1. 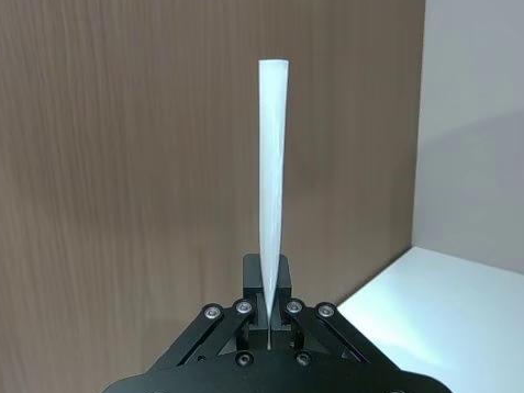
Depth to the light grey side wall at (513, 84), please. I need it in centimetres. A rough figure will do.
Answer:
59
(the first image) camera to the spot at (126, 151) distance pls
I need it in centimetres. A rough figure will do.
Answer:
30
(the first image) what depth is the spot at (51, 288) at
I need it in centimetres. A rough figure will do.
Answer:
29
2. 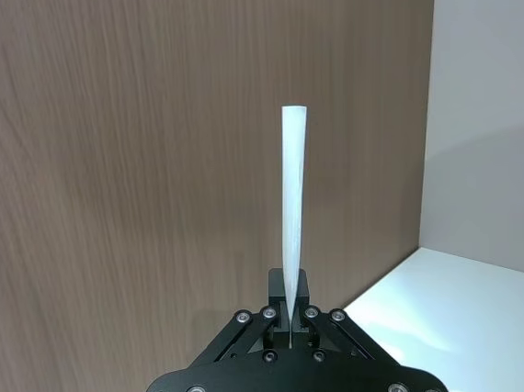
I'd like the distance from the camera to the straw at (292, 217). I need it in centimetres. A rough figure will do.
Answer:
16
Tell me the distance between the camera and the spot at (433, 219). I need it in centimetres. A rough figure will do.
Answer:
73
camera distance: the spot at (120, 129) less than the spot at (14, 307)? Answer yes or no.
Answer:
No.
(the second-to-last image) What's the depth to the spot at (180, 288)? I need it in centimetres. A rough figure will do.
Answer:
38
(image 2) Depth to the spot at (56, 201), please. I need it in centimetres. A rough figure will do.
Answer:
24
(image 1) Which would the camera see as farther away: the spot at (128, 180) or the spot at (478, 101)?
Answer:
spot at (478, 101)
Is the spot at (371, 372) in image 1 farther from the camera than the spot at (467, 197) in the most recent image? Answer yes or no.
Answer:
No.
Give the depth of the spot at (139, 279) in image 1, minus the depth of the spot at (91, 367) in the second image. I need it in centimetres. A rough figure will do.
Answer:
7
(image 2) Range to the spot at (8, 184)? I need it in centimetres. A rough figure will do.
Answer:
22
